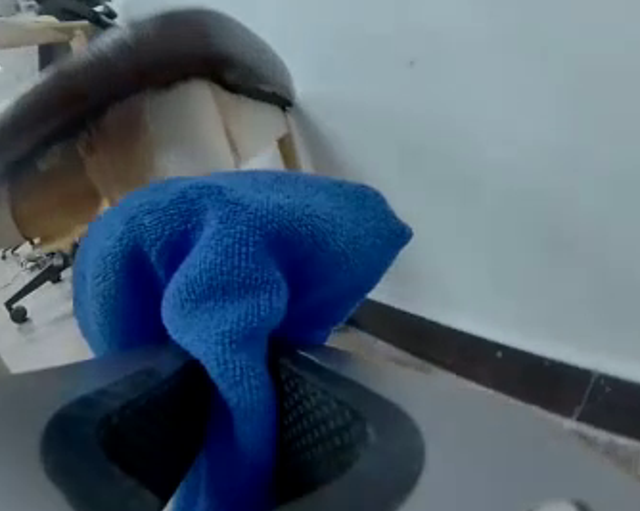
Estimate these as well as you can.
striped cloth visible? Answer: nope
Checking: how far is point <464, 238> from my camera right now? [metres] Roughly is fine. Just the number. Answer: 0.33
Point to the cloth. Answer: <221, 284>
